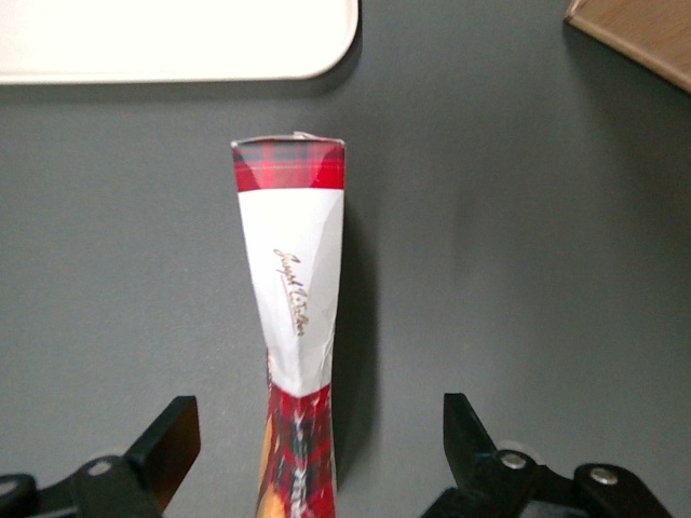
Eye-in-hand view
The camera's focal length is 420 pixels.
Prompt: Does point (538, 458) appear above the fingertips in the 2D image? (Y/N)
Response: N

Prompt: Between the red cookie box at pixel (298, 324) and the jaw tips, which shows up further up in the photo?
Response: the red cookie box at pixel (298, 324)

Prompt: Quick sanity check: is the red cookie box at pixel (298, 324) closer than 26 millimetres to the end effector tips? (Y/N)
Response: N

